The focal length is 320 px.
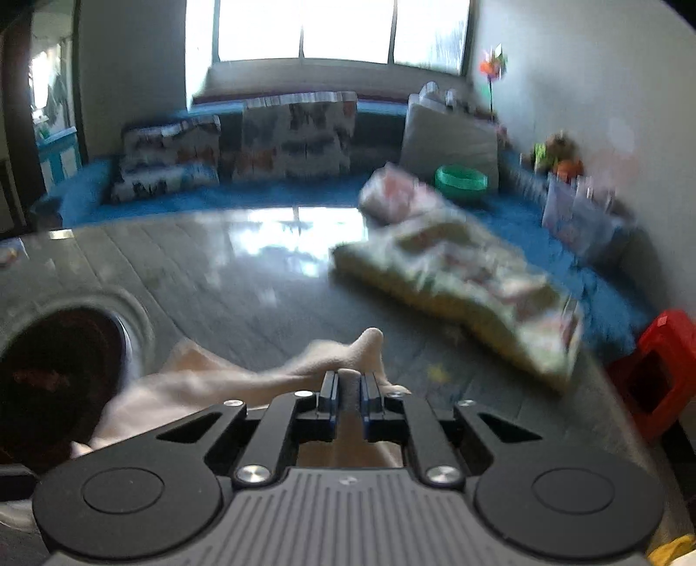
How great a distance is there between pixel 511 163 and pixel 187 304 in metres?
1.862

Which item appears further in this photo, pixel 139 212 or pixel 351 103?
pixel 351 103

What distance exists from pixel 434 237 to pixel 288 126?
141.9cm

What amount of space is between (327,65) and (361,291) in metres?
2.321

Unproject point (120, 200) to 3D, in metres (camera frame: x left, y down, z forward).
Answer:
(1.151, -0.509, 1.262)

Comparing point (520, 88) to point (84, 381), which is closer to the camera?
point (84, 381)

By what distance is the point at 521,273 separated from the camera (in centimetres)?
37.8

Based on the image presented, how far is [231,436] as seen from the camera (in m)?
0.072

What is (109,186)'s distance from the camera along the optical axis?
4.245 feet

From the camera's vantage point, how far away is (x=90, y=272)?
13.65 inches

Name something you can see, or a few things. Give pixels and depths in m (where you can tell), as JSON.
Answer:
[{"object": "red stool", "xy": [657, 370]}, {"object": "cream garment", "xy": [217, 388], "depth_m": 0.202}]

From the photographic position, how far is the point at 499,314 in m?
0.291

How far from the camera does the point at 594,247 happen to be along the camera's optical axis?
1033 millimetres

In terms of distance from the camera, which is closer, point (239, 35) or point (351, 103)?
point (351, 103)

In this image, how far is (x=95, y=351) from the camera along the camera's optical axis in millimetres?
255

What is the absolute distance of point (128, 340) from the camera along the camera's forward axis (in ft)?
0.889

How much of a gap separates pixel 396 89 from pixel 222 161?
1.461 meters

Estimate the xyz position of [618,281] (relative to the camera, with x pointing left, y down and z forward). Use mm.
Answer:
(-1131, -84, 1005)
